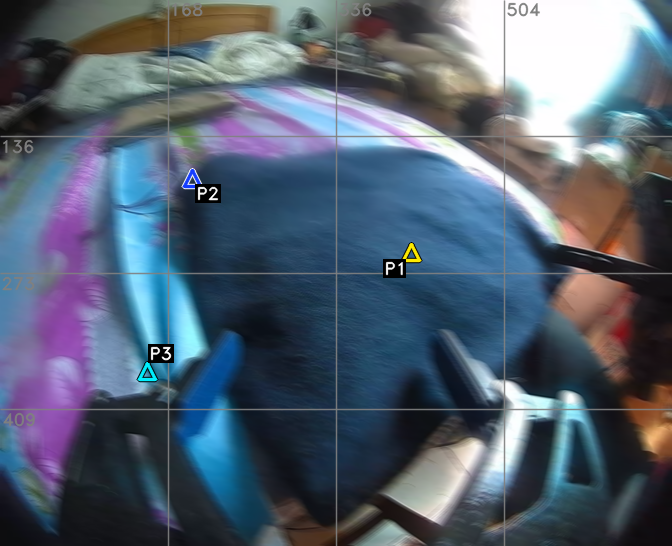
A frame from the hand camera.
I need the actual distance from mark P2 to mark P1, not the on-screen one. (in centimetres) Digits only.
23.2
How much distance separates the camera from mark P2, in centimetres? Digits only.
24.0
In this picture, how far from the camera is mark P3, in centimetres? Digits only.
11.8
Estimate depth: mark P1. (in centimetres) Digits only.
17.7
